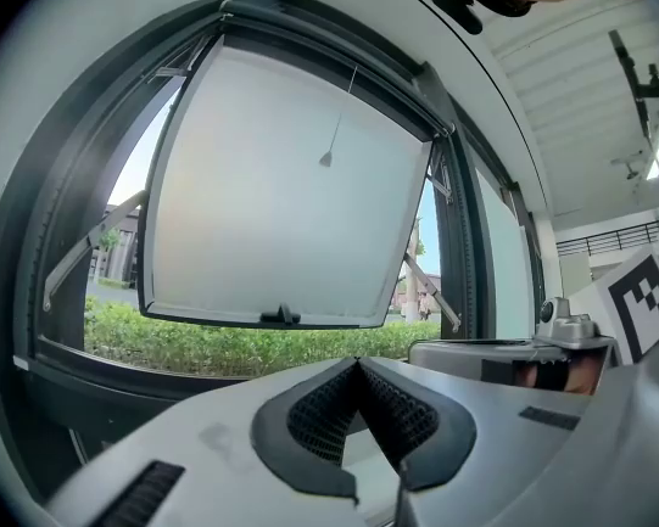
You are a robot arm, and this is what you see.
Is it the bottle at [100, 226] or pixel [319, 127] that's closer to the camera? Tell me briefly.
I don't see any bottle in this image.
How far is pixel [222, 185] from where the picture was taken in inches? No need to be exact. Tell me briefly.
Approximately 17 inches.
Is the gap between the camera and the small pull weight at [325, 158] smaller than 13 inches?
no
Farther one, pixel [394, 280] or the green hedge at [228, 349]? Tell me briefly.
It's the green hedge at [228, 349].
